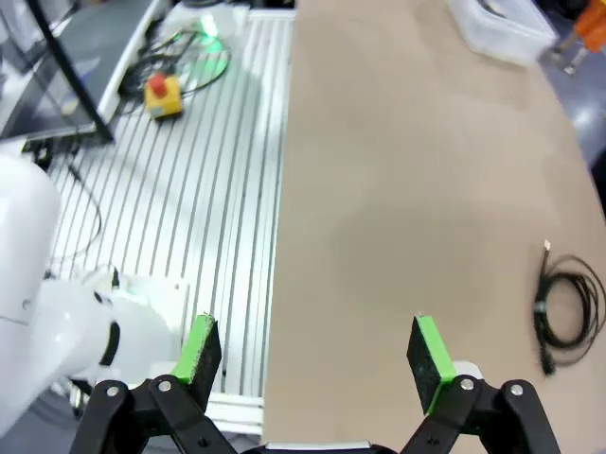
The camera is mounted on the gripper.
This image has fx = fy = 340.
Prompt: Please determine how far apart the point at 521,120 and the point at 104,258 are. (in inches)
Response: 32.7 in

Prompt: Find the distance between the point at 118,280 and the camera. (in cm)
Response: 50.5 cm

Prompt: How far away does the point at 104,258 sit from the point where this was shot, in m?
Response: 0.564 m

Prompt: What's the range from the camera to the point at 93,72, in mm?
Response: 677 mm

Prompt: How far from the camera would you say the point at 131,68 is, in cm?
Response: 73.5 cm

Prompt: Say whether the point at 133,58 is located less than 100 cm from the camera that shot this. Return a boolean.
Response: true

